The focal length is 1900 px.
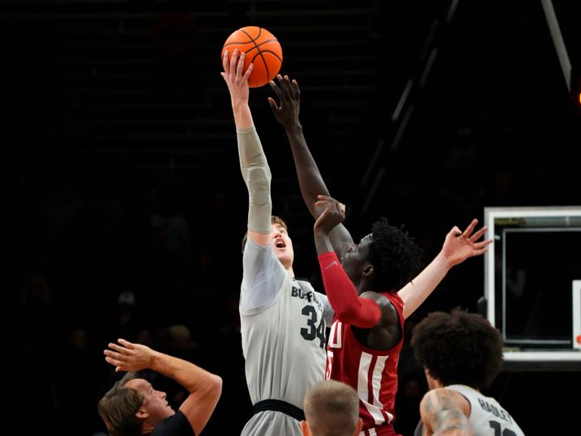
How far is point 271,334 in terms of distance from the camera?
29.8 ft

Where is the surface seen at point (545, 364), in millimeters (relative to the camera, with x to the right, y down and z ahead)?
(1660, 954, 12357)

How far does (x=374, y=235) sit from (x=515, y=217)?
410 cm

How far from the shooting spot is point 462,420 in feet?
21.8

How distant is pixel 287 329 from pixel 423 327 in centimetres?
175

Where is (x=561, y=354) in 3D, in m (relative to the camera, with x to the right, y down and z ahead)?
(1.80, 0.90, 12.56)

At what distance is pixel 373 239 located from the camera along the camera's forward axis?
9.31m

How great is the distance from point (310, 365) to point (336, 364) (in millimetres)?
130

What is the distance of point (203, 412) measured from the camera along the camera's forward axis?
848cm

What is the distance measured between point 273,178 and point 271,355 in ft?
43.8

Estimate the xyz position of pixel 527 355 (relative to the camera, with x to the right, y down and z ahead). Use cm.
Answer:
(156, 91, 1251)

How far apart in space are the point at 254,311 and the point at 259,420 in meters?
0.53

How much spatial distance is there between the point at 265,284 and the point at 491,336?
198cm

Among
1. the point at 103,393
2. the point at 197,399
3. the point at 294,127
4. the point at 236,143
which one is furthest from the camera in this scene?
the point at 236,143

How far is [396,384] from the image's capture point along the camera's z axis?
30.7 feet

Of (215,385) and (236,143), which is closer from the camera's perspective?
(215,385)

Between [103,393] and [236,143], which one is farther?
[236,143]

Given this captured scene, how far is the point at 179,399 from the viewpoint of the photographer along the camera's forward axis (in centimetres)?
1652

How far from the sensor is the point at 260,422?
29.4ft

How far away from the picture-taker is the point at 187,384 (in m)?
8.56

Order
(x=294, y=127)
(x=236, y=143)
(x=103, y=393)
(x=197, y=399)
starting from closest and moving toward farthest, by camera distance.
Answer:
(x=197, y=399), (x=294, y=127), (x=103, y=393), (x=236, y=143)

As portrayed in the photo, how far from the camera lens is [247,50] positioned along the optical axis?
9.67 metres

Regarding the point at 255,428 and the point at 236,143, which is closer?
the point at 255,428
